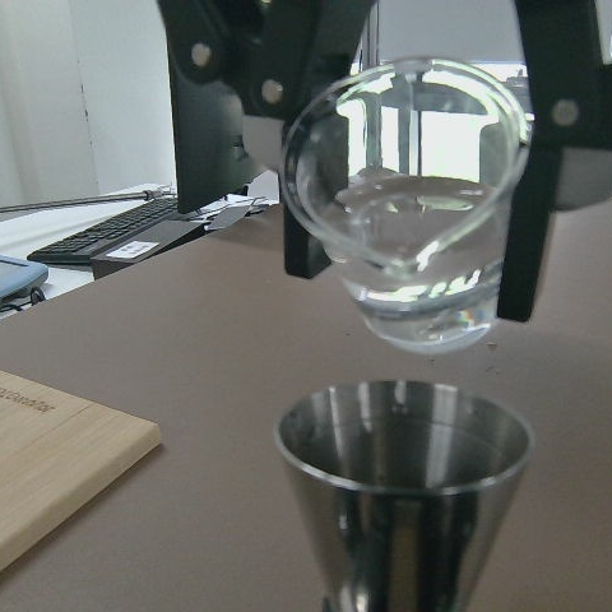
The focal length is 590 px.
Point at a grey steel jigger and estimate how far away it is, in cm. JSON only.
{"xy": [403, 471], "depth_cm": 12.4}
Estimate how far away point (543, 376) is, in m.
0.527
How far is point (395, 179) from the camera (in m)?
0.149
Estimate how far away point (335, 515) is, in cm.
10.0
